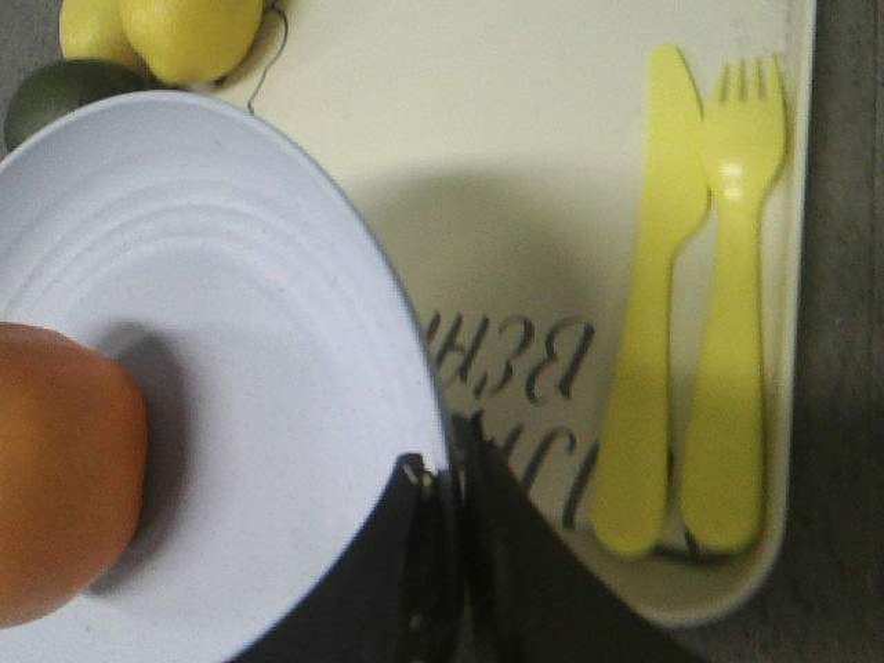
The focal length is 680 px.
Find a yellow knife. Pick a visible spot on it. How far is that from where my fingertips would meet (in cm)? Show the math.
Where the fingertips would meet: pixel (454, 502), depth ≈ 11.7 cm
Yellow knife: pixel (627, 511), depth ≈ 20.9 cm
Forward = object depth − fingertip depth = 20.9 − 11.7 = 9.2 cm
Right of the fingertips ≈ 5.5 cm
Down from the fingertips ≈ 2.8 cm
Straight-line distance = √(forward² + right² + down²) = √(9.2² + 5.5² + 2.8²) = 11.1 cm
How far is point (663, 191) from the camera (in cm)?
23.8
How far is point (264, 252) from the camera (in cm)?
17.0
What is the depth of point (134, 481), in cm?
17.4
